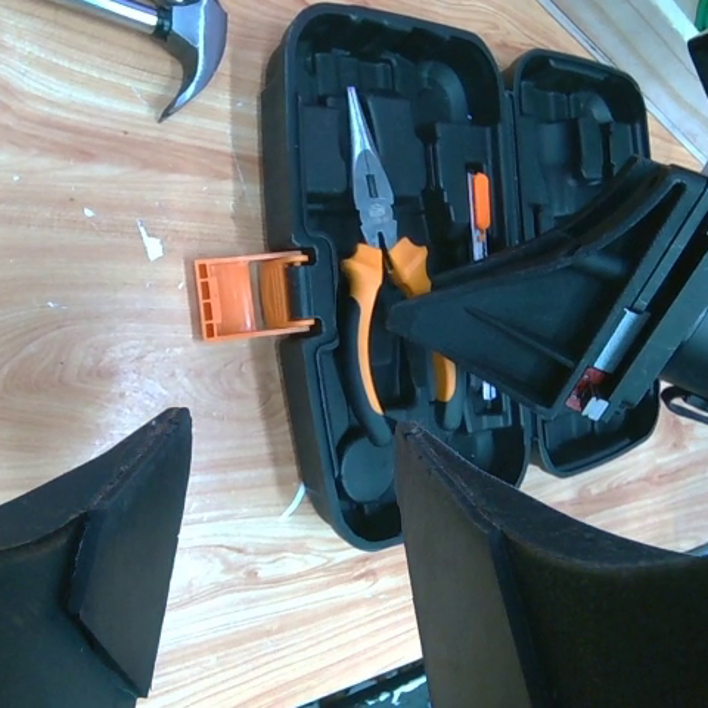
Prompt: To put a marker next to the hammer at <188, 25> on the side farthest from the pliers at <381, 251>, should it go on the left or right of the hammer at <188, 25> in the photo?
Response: Left.

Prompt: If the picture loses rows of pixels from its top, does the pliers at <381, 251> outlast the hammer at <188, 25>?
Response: Yes.

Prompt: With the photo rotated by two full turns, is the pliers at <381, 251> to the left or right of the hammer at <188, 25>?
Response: Right.

